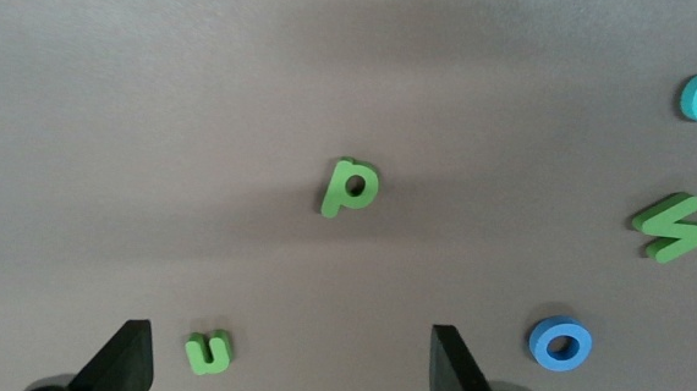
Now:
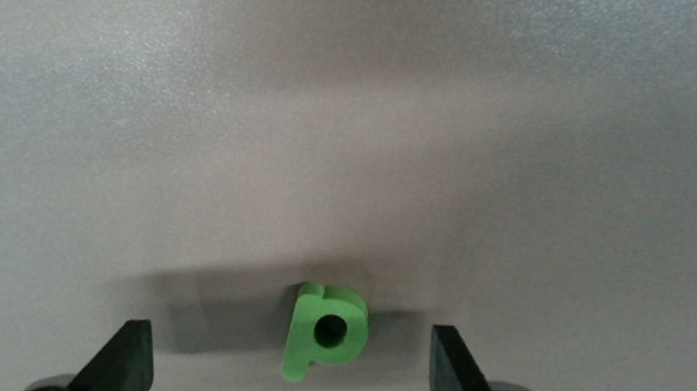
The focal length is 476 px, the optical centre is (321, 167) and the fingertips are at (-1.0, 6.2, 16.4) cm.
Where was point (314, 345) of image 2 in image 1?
[344, 195]
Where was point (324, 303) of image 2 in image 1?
[353, 167]
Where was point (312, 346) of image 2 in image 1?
[343, 195]
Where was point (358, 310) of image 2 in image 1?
[374, 173]
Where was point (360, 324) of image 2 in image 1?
[373, 181]
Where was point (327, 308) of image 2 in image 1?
[354, 170]
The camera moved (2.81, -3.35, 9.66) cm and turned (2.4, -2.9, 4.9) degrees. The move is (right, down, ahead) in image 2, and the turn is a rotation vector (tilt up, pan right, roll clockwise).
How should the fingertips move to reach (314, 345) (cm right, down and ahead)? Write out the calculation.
Match in image 1: (344, 195)
Lens distortion: small
Corrected for the turn = (344, 195) rotated by (-2.4, 2.9, -4.9) degrees = (372, 212)
Parallax in y = 212 − 345 = -133 px
Pixels from centre = 212 − 167 = 45 px
Depth = (focal length × move down − pixels from centre × move ahead) ÷ parallax = (476 × (-3.35) − 45 × 9.66) ÷ (-133) = (-1594.6 − 434.7) ÷ (-133) = -2029.3 ÷ (-133) = 15.3 cm
Right of the camera = (x − centre x) × depth ÷ focal length = (314 − 321) × 15.3 ÷ 476 = -0.2 cm
Down from the camera = (y − centre y) × depth ÷ focal length = (345 − 167) × 15.3 ÷ 476 = 5.7 cm
From the fingertips = (right, down, depth) − fingertips = (-0.2, 5.7, 15.3) − (-1.0, 6.2, 16.4) = (0.8, -0.5, -1.1) cm
Between the fingers? yes
